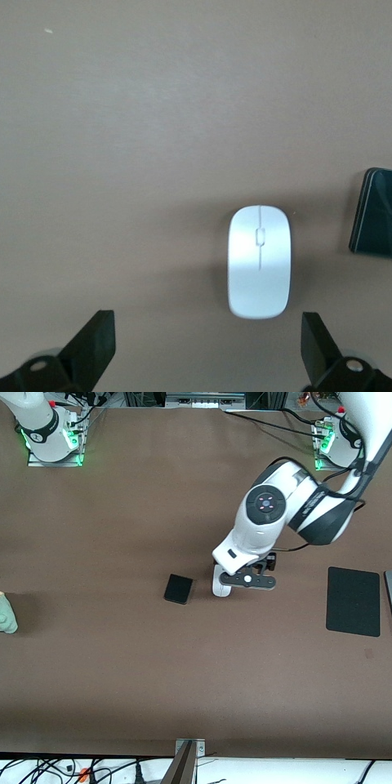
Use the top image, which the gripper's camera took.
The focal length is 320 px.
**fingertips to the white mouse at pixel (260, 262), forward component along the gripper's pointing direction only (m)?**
~0.132 m.

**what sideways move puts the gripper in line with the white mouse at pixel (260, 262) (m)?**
0.039 m right.

